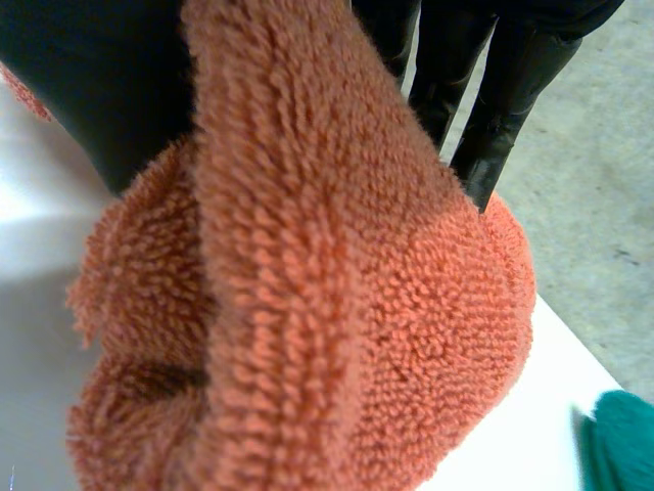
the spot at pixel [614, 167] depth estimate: 47.8 cm.
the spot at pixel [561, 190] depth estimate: 50.8 cm.
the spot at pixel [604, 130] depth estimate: 47.7 cm.
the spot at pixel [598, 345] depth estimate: 51.5 cm.
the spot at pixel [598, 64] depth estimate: 47.0 cm.
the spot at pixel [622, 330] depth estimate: 50.0 cm.
